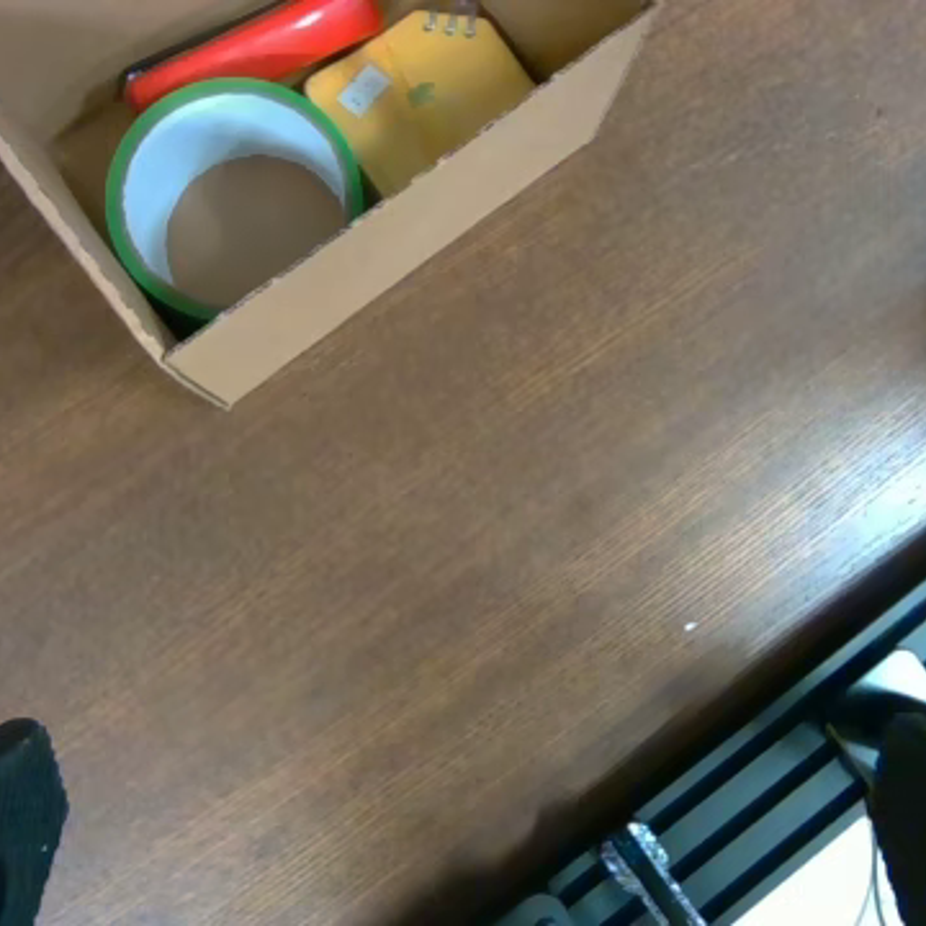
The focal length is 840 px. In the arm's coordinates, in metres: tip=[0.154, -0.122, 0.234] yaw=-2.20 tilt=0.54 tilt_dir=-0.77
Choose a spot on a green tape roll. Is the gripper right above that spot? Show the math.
Green tape roll: pixel (222, 119)
Going straight down, the gripper lands at: (424, 591)
Offset right in the picture ≈ -0.079 m
Offset up in the picture ≈ 0.177 m
Picture right, in the arm's axes = (cos(yaw), sin(yaw)) = (cos(-2.20), sin(-2.20)) = (-0.589, -0.808)
Picture up, in the arm's axes = (-sin(yaw), cos(yaw)) = (0.808, -0.589)
Move = offset right × picture right + offset up × picture up = -0.079 × (-0.589, -0.808) + 0.177 × (0.808, -0.589) = (0.190, -0.040) m
Target = tip + move = (0.154, -0.122) + (0.190, -0.040) = (0.344, -0.162) m
Distance to move = √(0.190² + (-0.040)²) = 0.194 m
Lined up (within 0.02 m)? 0.194 ≥ 0.02, so no
